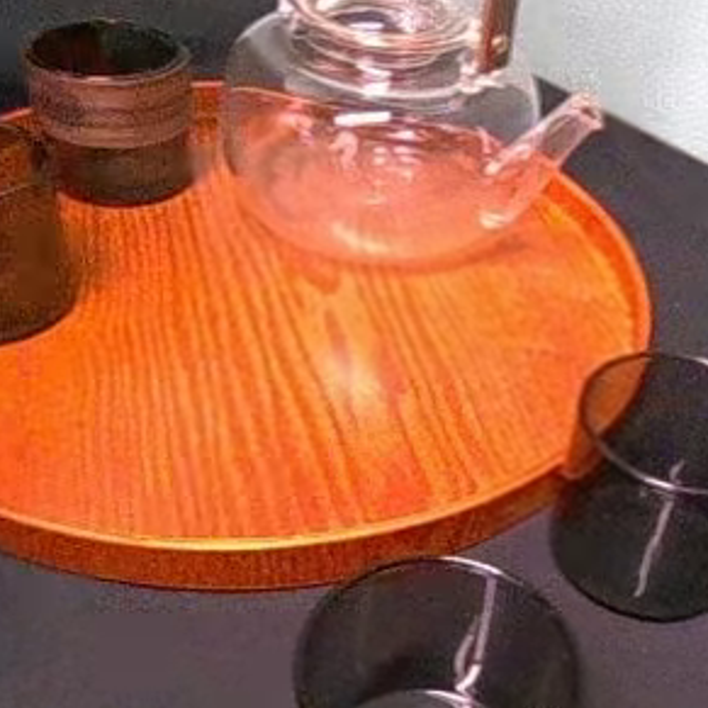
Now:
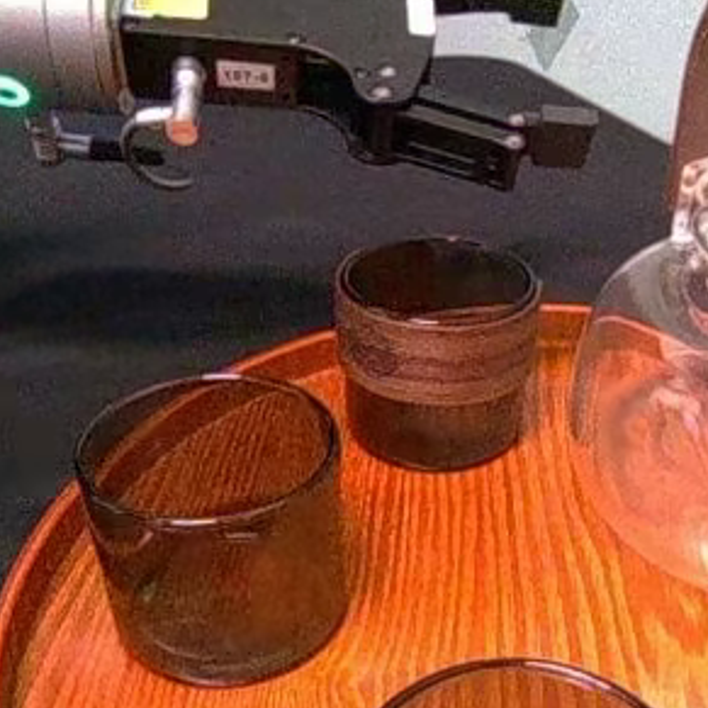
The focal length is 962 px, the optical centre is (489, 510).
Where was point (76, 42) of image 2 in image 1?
out of view
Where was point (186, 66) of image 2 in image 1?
out of view
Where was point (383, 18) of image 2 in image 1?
out of view
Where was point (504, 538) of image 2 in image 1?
[189, 244]
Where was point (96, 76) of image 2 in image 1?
out of view
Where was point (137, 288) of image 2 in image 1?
out of view
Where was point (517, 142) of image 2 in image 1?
out of view
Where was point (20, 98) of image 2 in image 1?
out of view
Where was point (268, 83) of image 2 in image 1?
out of view
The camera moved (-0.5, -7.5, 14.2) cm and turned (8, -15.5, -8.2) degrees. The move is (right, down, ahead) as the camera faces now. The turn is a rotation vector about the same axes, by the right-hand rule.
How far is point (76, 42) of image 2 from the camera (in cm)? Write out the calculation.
Match in image 1: out of view, so can't triangulate
Depth by eye ≈ 28.9 cm
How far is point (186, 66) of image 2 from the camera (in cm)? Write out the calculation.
Match in image 1: out of view, so can't triangulate
Depth by eye ≈ 29.9 cm
